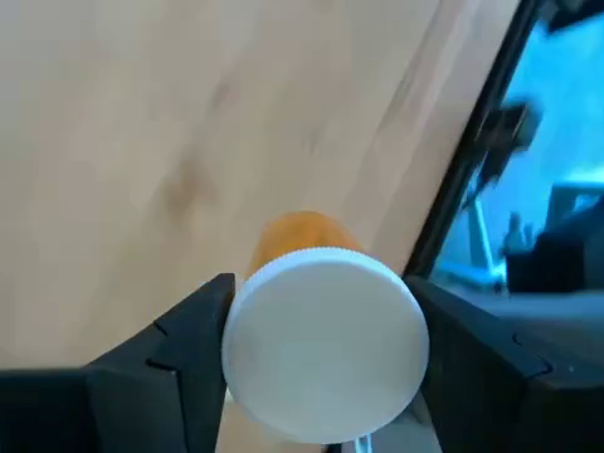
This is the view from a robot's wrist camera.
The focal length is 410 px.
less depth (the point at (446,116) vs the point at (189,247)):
the point at (189,247)
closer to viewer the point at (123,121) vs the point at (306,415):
the point at (306,415)
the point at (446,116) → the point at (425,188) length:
8 cm
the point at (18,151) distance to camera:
25 cm
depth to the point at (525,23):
47 cm
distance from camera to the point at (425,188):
41 cm
